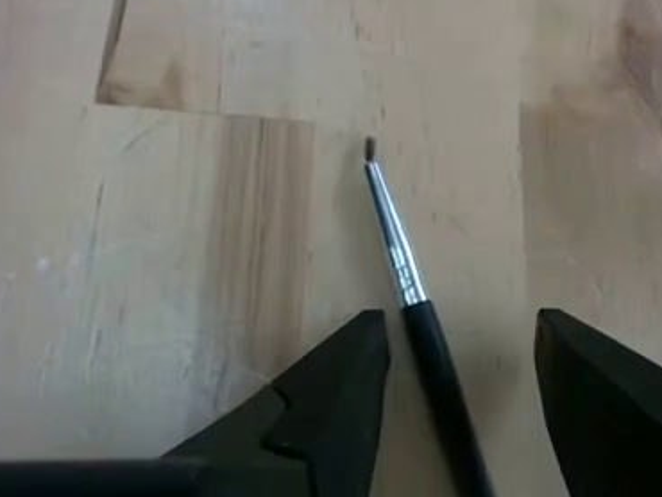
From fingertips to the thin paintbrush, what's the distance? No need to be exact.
My estimate: 1 cm.
